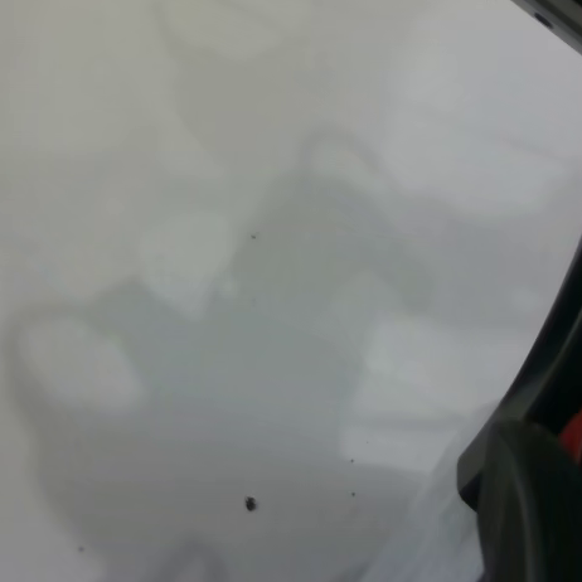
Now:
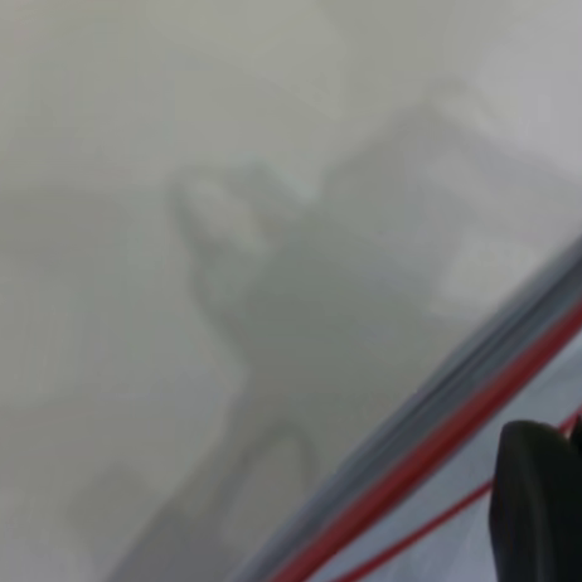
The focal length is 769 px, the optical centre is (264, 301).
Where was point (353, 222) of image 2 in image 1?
[222, 222]
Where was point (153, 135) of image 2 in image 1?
out of view
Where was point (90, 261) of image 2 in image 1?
out of view
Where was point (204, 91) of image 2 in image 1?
[34, 71]
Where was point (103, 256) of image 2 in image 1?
out of view
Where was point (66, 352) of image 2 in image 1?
out of view
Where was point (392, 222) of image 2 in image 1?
[269, 219]
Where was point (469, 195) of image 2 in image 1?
[357, 182]
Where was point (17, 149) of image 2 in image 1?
out of view
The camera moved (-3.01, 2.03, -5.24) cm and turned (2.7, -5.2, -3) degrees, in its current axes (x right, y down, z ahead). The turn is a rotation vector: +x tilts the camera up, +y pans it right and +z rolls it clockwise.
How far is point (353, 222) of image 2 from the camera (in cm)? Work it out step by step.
Same point in image 1: (222, 222)
Lens distortion: small
With the camera's turn undone = (222, 222) rotated by (-2.7, 5.2, 3) degrees = (295, 258)
Shift in x = 295 - 353 = -58 px
Pixels from centre = 295 - 264 = 31 px
Depth = (focal length * move right - pixels from centre * move ahead) / shift = (769 * (-3.01) - 31 * (-5.24)) / (-58) = (-2314.69 - (-162.44)) / (-58) = -2152.25 / (-58) = 37.1 cm
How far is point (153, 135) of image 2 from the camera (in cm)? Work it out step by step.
Same point in image 1: out of view, so can't triangulate
Depth: about 35.1 cm
